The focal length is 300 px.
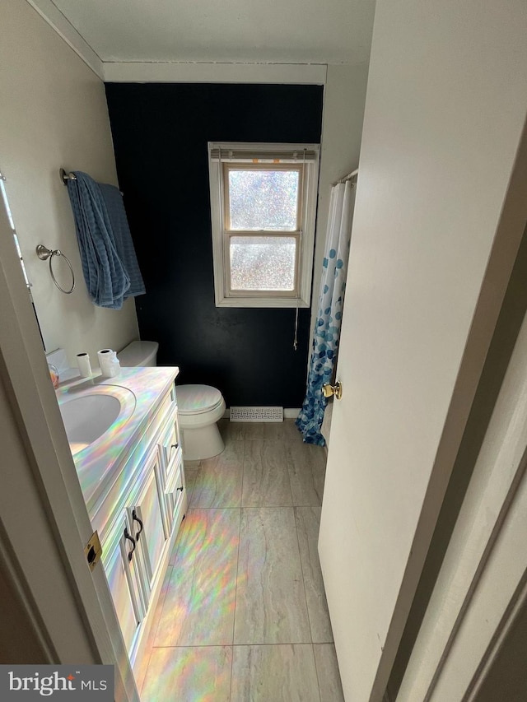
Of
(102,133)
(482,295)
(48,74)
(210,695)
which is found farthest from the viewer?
(102,133)

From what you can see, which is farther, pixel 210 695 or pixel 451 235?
pixel 210 695

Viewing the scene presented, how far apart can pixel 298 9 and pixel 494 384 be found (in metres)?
1.82

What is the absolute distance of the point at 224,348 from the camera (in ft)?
7.68

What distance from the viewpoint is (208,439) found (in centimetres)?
207

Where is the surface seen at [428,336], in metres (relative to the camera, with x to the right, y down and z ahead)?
(0.29, -0.03, 0.53)

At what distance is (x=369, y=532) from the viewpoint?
0.79 metres

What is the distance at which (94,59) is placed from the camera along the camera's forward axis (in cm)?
162

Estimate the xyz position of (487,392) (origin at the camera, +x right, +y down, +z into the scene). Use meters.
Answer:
(0.34, 0.06, 0.46)

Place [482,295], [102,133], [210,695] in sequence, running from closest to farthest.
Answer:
[482,295], [210,695], [102,133]

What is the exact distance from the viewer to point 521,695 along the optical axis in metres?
0.49

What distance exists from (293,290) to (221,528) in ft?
5.20

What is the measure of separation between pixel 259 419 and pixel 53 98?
225cm

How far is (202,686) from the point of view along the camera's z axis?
1.06 meters

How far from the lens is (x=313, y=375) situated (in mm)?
2162

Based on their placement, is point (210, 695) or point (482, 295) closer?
point (482, 295)

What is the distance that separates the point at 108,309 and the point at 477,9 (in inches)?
75.2

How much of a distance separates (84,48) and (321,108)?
1287mm

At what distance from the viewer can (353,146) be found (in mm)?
1892

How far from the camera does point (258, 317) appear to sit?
2.26m

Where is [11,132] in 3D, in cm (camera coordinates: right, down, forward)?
(-93, -81, 112)

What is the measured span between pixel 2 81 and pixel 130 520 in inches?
62.6

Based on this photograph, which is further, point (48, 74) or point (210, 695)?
point (48, 74)
